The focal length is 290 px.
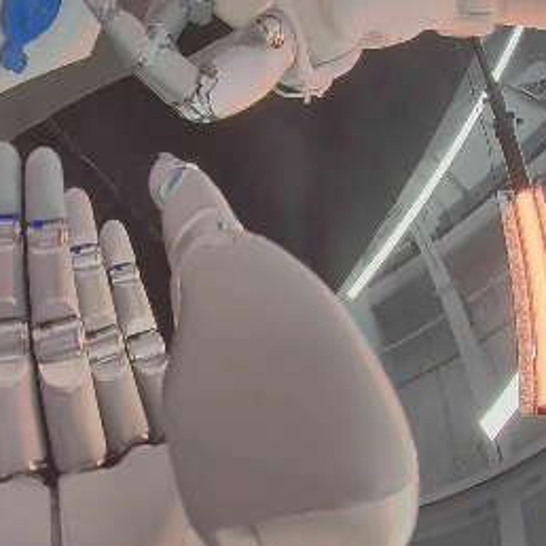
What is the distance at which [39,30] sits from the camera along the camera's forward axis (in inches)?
5.48

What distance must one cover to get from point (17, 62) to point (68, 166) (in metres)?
0.736

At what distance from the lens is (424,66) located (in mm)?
979

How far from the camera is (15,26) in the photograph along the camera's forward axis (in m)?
0.118

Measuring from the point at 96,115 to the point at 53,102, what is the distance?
2.144ft

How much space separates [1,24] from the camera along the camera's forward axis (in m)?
0.110

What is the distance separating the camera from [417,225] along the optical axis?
259.9cm

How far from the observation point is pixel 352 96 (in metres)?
0.968

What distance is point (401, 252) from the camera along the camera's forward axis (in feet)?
9.339

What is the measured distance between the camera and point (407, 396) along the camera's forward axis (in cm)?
239.7

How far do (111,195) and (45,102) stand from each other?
0.649m

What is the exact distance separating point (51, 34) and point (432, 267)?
8.672 feet

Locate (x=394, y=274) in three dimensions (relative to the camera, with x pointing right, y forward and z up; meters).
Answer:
(1.226, 2.781, -0.011)

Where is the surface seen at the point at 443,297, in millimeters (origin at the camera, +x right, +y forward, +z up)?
(1342, 2072, -150)

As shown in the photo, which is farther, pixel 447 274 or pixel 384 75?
pixel 447 274

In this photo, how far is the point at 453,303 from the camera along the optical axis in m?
1.973

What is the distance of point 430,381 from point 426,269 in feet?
2.624

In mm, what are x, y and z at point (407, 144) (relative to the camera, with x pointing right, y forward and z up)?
(599, 1148, 432)

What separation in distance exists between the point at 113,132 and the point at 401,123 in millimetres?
1118
